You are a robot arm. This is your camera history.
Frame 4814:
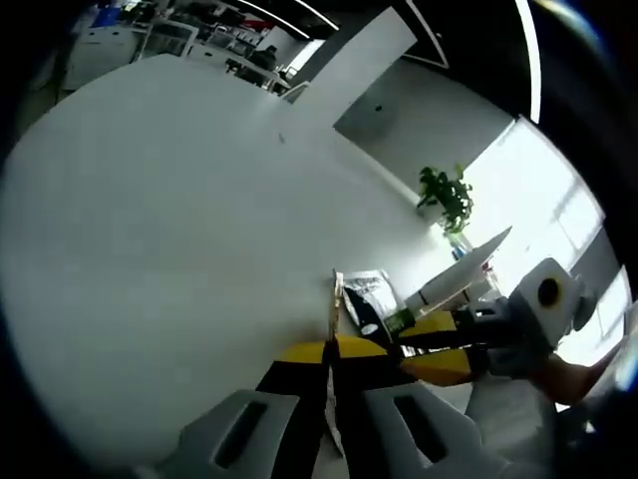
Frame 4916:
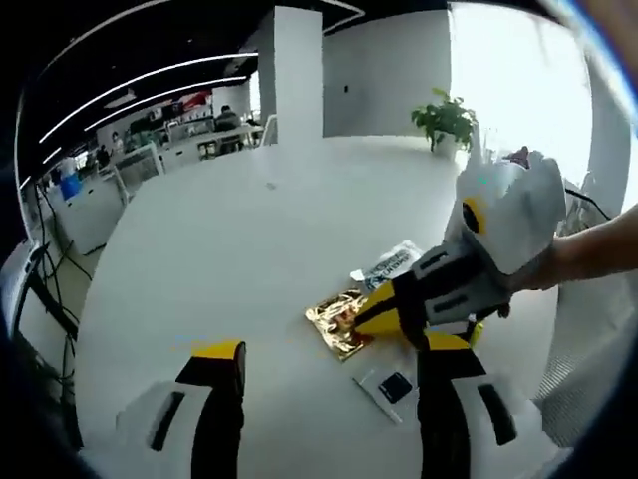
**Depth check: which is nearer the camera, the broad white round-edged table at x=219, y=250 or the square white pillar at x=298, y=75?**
The broad white round-edged table.

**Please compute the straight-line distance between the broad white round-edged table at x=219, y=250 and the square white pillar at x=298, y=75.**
285.4 cm.

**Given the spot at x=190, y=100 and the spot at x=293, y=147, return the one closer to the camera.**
The spot at x=293, y=147.

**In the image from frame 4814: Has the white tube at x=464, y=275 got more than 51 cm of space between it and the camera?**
No.

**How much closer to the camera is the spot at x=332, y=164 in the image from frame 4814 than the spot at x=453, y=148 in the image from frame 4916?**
31.0 cm.

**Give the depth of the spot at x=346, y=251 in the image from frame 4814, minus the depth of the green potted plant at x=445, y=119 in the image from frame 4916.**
-48.8 cm.

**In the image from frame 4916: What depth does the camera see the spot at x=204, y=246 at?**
28.8 cm.

